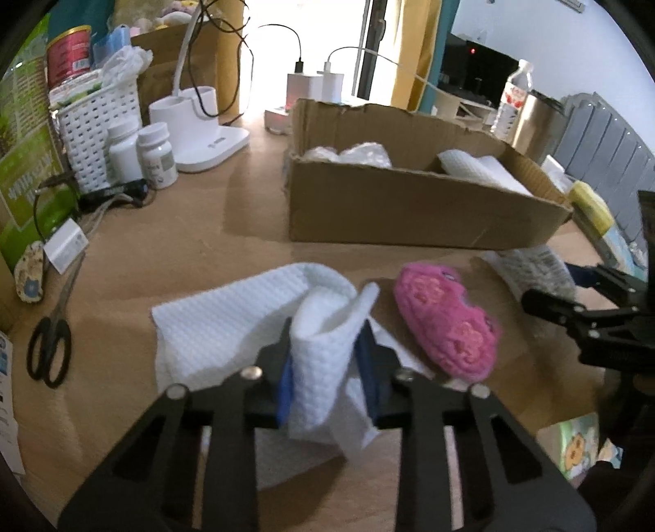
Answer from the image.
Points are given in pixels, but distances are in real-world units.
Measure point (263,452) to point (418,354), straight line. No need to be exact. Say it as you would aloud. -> ninety-six millimetres
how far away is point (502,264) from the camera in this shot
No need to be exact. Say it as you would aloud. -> one hundred sixty-four millimetres
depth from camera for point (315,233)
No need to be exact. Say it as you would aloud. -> one hundred sixty-six millimetres
